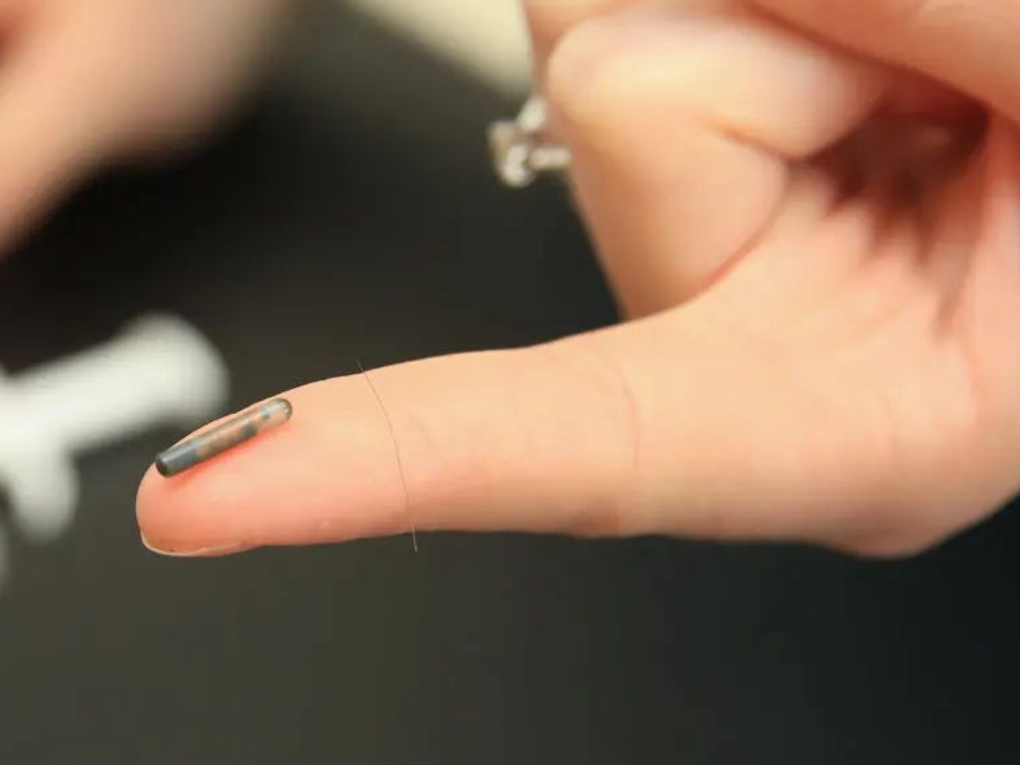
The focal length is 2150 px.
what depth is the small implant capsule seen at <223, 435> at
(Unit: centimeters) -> 18.1
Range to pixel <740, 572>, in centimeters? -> 24.2
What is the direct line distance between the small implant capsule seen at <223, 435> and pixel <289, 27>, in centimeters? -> 18.7
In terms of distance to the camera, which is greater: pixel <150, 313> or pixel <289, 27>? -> pixel <289, 27>
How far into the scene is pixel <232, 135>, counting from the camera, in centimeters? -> 34.0
